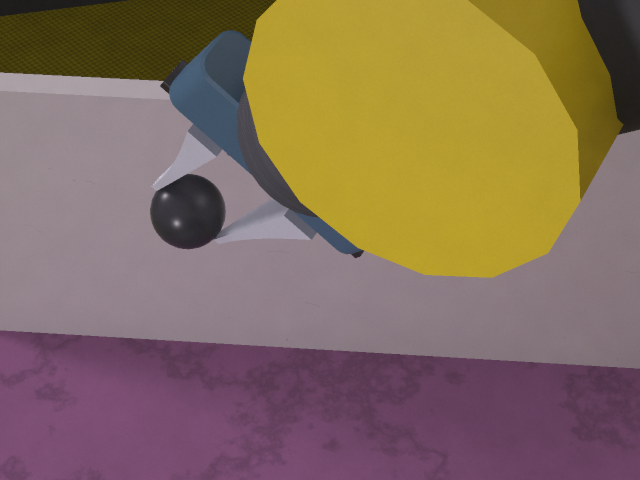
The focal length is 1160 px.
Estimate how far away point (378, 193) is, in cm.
35.0
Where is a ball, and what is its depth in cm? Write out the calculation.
Location: (188, 212)
Edge pixels: (156, 232), (221, 195)
Apparent size = √((221 − 156)² + (232 − 195)²) = 75 px
Physical size ≈ 3.9 cm
Depth = focal length × physical size ÷ apparent size = 1160 × 3.9 ÷ 75 = 60.3 cm
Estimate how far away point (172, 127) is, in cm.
80.8
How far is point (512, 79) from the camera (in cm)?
29.8
